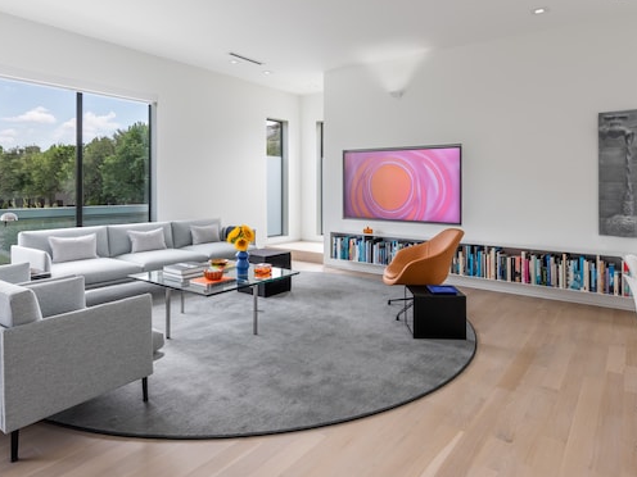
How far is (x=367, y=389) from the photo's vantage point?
110 inches

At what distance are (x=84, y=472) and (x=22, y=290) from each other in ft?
2.84

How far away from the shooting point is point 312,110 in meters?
8.46

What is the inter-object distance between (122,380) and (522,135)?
476 centimetres

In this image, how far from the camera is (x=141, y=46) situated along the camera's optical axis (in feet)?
18.7

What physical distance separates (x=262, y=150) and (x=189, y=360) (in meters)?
5.18

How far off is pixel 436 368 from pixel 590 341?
5.07 feet

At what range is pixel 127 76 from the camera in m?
5.80

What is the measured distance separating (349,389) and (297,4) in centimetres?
358

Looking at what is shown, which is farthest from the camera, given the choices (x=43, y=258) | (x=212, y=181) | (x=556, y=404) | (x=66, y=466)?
(x=212, y=181)

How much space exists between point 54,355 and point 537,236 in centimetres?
481

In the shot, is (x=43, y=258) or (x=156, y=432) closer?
(x=156, y=432)

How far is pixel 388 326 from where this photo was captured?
4.02 m

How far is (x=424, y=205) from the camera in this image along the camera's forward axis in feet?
19.3

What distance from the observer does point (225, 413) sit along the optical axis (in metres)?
2.51

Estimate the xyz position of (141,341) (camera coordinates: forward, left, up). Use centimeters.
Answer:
(254, 99, -58)

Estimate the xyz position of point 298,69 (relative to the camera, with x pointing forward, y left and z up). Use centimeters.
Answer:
(672, 30, 258)

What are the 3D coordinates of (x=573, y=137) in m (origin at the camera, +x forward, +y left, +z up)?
(4.75, -2.79, 1.10)

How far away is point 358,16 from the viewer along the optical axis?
15.0 feet

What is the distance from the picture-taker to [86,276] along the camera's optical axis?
4456 millimetres

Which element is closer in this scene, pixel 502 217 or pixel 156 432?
pixel 156 432

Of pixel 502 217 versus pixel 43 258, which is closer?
pixel 43 258

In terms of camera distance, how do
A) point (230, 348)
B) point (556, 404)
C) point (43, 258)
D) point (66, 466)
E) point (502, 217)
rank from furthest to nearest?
point (502, 217)
point (43, 258)
point (230, 348)
point (556, 404)
point (66, 466)
